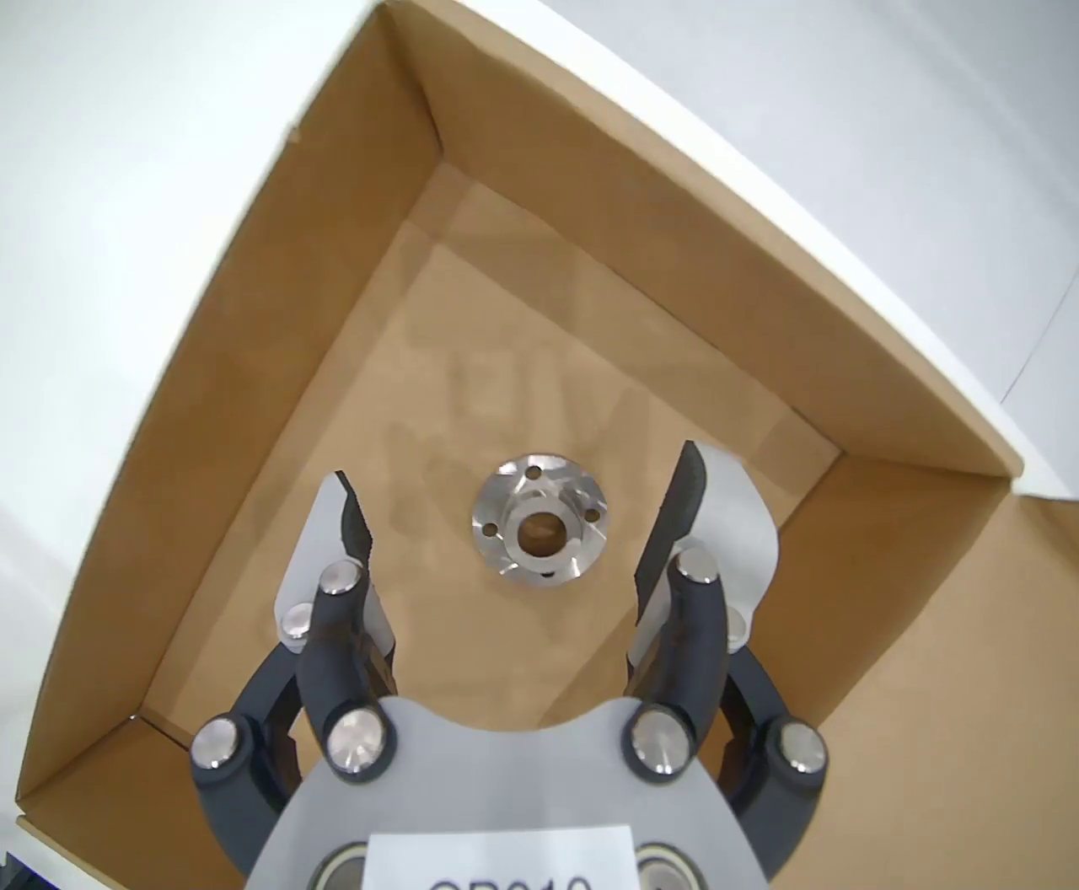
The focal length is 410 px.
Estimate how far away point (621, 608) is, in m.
0.171
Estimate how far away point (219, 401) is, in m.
0.127
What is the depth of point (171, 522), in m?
0.136
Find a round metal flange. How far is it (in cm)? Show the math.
Location: (539, 528)
Edges: (472, 520), (607, 520)
Apparent span = 607 - 472 = 135 px
Real span ≈ 5.5 cm
Depth = focal length * real span / apparent span = 410 * 5.5 / 135 = 16.7 cm
